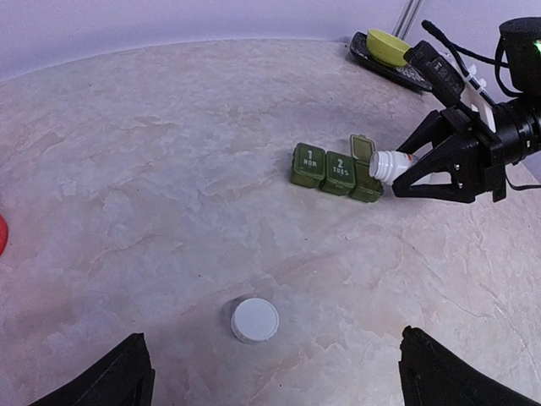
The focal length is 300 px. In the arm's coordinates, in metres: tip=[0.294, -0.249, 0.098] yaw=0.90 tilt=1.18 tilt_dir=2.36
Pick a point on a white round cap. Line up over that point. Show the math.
White round cap: pixel (254, 320)
Spot straight below the gripper: (239, 380)
Offset right in the image ≈ 0.006 m
Offset up in the image ≈ 0.037 m
Image right, in the arm's axes = (cos(yaw), sin(yaw)) = (cos(0.90), sin(0.90)) = (0.622, 0.783)
Image up, in the arm's axes = (-sin(yaw), cos(yaw)) = (-0.783, 0.622)
Move = offset right × image right + offset up × image up = 0.006 × (0.622, 0.783) + 0.037 × (-0.783, 0.622) = (-0.025, 0.028) m
Goal = tip + move = (0.294, -0.249) + (-0.025, 0.028) = (0.269, -0.221) m
Distance to move = √((-0.025)² + 0.028²) = 0.038 m
Lined up before the move (within 0.02 m)? 0.038 ≥ 0.02, so no
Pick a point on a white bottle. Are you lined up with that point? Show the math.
White bottle: pixel (387, 164)
Spot straight below the gripper: (239, 380)
Offset right in the image ≈ 0.117 m
Offset up in the image ≈ 0.167 m
Image right, in the arm's axes = (cos(yaw), sin(yaw)) = (cos(0.90), sin(0.90)) = (0.622, 0.783)
Image up, in the arm's axes = (-sin(yaw), cos(yaw)) = (-0.783, 0.622)
Move = offset right × image right + offset up × image up = 0.117 × (0.622, 0.783) + 0.167 × (-0.783, 0.622) = (-0.058, 0.195) m
Goal = tip + move = (0.294, -0.249) + (-0.058, 0.195) = (0.236, -0.054) m
Distance to move = √((-0.058)² + 0.195²) = 0.203 m
Lined up (within 0.02 m)? 0.203 ≥ 0.02, so no
